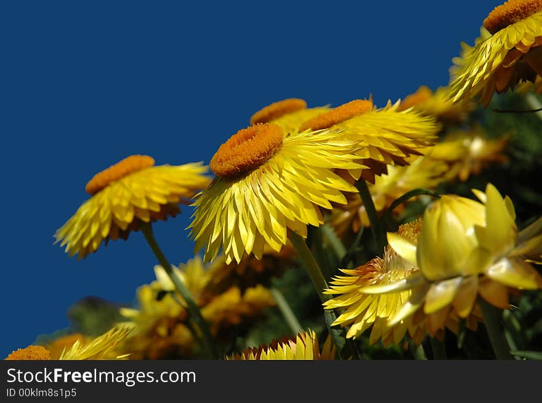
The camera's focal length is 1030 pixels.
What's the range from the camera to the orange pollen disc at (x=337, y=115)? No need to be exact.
The orange pollen disc at (x=337, y=115) sits about 301 mm away.

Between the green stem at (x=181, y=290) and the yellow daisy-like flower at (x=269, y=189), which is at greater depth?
That would be the green stem.

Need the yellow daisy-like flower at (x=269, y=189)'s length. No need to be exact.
It measures roughly 48 mm.

